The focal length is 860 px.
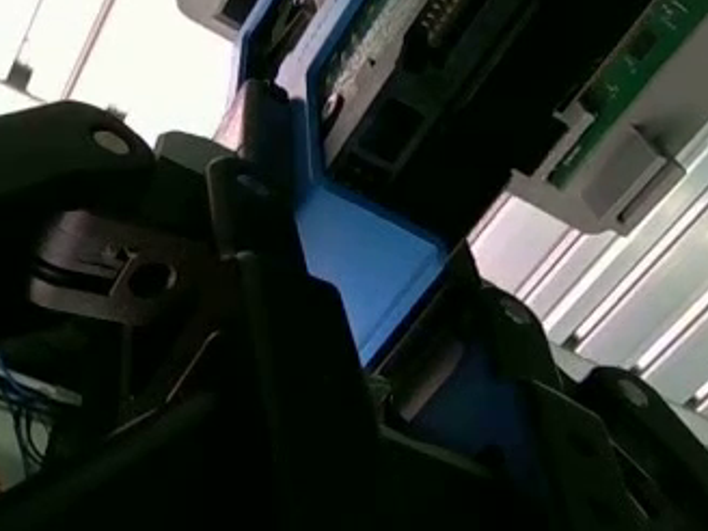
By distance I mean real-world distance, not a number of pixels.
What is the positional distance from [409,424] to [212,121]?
0.780 ft

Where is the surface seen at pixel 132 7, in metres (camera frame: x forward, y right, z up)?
(0.312, -0.083, 0.098)

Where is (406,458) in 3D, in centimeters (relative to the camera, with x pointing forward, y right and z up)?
(9.0, 0.5, -2.0)

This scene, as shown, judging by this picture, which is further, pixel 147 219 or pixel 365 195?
pixel 365 195

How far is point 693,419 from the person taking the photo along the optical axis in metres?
0.456

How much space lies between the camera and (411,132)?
0.412 ft

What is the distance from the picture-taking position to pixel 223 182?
0.371 feet

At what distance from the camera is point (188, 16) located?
308 millimetres

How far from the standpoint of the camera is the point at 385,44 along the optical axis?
0.128 metres

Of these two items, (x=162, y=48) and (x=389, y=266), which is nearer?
(x=389, y=266)

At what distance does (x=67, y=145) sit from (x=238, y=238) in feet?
0.079

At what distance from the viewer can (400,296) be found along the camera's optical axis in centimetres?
13.4

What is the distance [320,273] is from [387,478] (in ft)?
0.191

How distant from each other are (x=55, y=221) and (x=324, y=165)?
0.045 metres

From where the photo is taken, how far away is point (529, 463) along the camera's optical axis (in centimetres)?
9.3

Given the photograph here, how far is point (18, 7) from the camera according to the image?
0.308 meters

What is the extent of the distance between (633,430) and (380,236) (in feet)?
0.143

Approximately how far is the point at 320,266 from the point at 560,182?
0.219 m

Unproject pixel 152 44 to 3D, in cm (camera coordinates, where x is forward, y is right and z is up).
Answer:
(32.1, -7.8, 8.6)

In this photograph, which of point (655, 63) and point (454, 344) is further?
point (655, 63)

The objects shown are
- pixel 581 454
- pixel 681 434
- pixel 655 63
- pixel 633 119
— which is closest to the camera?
pixel 581 454

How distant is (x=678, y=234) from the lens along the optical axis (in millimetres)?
389

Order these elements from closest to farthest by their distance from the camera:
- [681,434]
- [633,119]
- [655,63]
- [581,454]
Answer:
1. [581,454]
2. [681,434]
3. [655,63]
4. [633,119]
